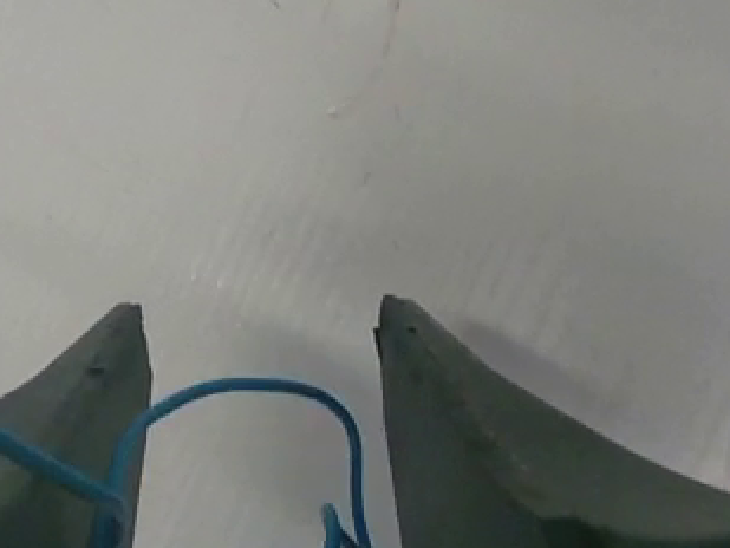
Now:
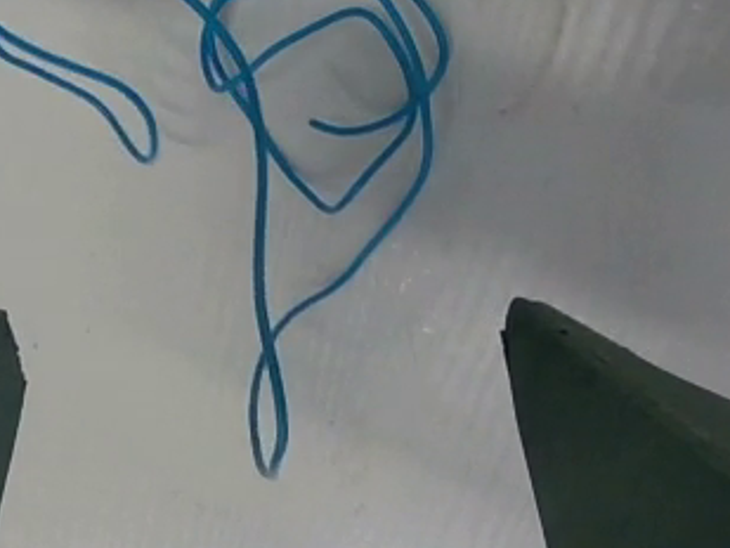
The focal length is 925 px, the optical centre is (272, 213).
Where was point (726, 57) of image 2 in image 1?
[525, 68]
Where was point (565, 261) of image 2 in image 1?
[378, 248]
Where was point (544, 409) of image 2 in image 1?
on the gripper
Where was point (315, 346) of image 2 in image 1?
hidden
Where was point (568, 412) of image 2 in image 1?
on the gripper
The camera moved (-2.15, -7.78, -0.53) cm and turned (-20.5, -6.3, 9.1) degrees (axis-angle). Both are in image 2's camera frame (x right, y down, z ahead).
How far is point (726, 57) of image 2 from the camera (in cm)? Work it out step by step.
Same point in image 1: (525, 68)
Lens distortion: small
With the camera's turn undone = (525, 68) rotated by (20.5, 6.3, -9.1) degrees = (624, -379)
Shift in y = -379 − 57 = -436 px
Pixels from centre = -379 − 213 = -592 px
Depth = (focal length × move down − pixels from centre × move ahead) ÷ shift = (925 × (-7.78) − (-592) × (-0.53)) ÷ (-436) = (-7196.5 − 313.76) ÷ (-436) = -7510.26 ÷ (-436) = 17.2 cm
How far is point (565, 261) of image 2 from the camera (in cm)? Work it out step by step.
Same point in image 1: (378, 248)
Lens distortion: small
With the camera's turn undone = (378, 248) rotated by (20.5, 6.3, -9.1) degrees = (469, -123)
Shift in y = -123 − 261 = -384 px
Pixels from centre = -123 − 213 = -336 px
Depth = (focal length × move down − pixels from centre × move ahead) ÷ shift = (925 × (-7.78) − (-336) × (-0.53)) ÷ (-384) = (-7196.5 − 178.08) ÷ (-384) = -7374.58 ÷ (-384) = 19.2 cm
